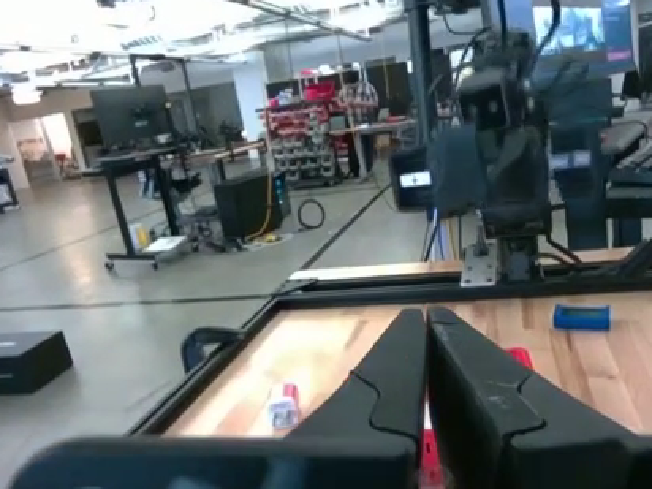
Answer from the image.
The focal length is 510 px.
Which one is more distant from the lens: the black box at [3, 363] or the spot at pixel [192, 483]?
The black box at [3, 363]

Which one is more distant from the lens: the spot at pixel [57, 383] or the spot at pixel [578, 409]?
The spot at pixel [57, 383]

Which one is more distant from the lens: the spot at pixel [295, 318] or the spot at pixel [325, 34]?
The spot at pixel [325, 34]

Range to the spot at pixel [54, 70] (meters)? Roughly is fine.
5.4 m

